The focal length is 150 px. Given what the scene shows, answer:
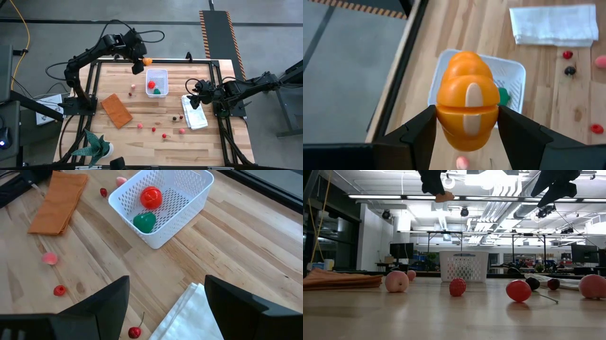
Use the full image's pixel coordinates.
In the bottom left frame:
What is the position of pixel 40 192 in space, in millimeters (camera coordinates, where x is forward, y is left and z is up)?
(518, 388, 215)

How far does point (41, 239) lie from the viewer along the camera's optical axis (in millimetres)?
433

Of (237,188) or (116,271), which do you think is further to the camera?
(237,188)

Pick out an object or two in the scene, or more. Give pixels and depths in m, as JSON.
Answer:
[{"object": "red tomato ball", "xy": [151, 197], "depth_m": 0.365}]

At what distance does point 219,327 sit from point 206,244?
0.279m

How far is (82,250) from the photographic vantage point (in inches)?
15.55

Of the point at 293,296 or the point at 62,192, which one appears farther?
the point at 62,192

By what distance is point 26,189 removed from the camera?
1.732 feet

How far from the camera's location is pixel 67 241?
0.415m

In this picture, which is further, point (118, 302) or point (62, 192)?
point (62, 192)

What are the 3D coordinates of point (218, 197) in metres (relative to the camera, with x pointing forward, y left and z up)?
(0.391, -0.165, 0.149)

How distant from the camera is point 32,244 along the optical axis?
1.417ft

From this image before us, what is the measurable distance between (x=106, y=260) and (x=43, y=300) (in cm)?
17.4

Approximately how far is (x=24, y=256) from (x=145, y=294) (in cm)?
36.1

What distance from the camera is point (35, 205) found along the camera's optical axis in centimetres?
49.7

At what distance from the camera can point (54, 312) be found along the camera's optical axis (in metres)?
0.342

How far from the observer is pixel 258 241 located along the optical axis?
330 mm

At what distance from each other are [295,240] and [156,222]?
30.1 cm
